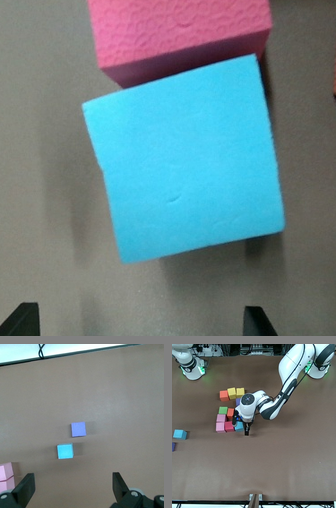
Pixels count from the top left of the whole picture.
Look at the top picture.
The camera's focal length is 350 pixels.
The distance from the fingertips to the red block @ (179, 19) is 13.1 centimetres.
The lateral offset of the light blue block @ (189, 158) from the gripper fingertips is 1.9 centimetres right.
